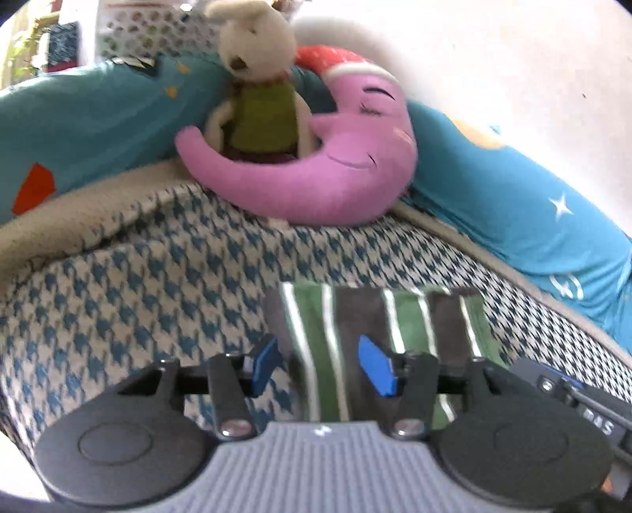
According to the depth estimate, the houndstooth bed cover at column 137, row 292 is 0.200 m from the camera.
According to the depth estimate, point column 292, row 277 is 0.271 m from the camera.
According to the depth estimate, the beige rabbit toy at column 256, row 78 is 0.316 m from the camera.
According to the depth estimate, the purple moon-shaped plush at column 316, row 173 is 0.303 m from the camera.
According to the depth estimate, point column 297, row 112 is 0.358 m from the camera.
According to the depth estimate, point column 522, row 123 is 0.390 m from the camera.
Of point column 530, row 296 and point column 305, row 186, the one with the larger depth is point column 530, row 296.
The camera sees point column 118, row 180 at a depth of 0.249 m.
